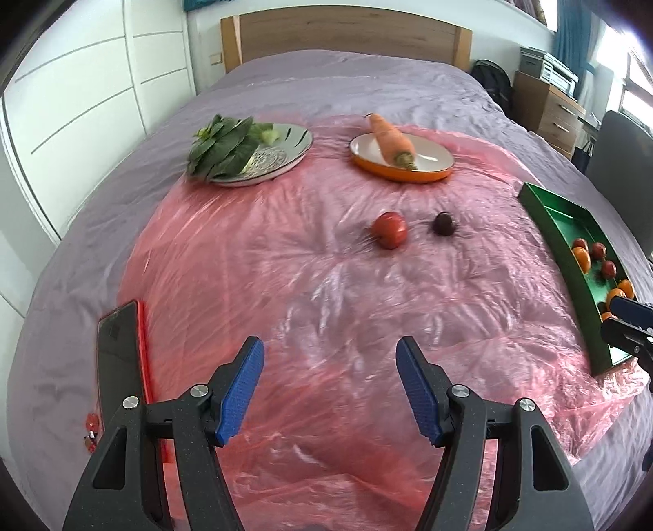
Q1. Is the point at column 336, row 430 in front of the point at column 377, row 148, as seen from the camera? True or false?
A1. true

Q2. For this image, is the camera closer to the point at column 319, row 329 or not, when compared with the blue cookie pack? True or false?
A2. I don't see the blue cookie pack anywhere in the frame.

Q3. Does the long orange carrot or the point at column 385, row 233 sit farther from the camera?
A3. The long orange carrot.

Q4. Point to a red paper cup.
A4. I don't see any red paper cup in this image.

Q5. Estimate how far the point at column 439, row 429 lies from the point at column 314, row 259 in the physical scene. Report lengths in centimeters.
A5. It's about 17.9 centimeters.

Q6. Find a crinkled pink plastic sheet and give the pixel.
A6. column 327, row 286

